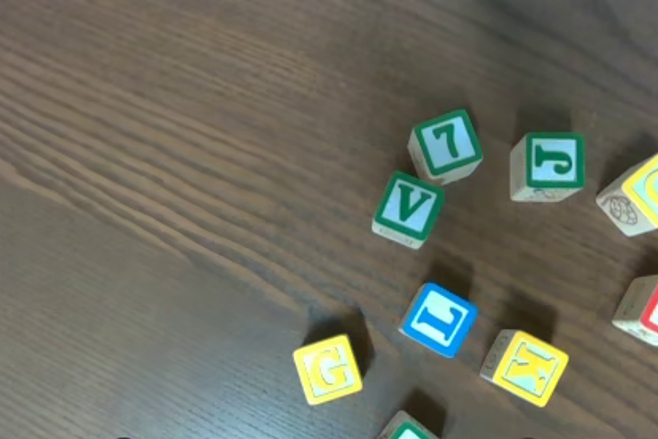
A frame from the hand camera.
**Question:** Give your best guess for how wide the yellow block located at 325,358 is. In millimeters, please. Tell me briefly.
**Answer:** The yellow block located at 325,358 measures 29 millimeters across.

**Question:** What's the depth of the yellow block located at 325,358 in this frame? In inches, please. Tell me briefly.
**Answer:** Measured from the camera, the yellow block located at 325,358 is 10.7 inches away.

